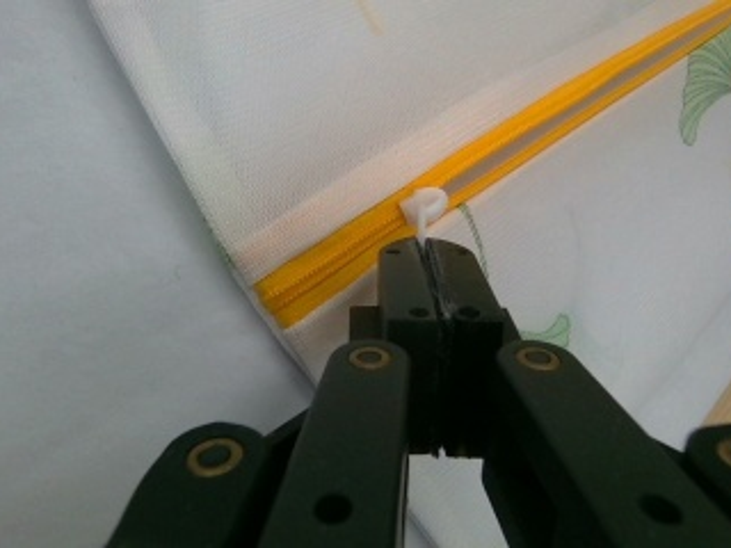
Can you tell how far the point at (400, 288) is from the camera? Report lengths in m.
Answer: Approx. 0.089 m.
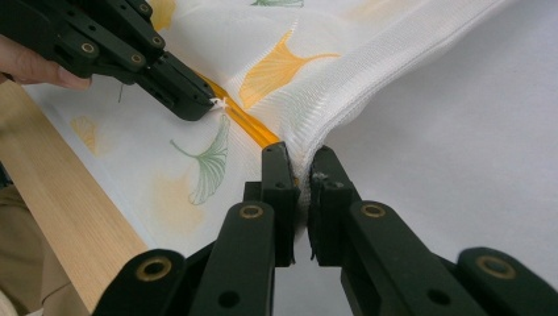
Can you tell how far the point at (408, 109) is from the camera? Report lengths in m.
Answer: Approx. 0.153 m.
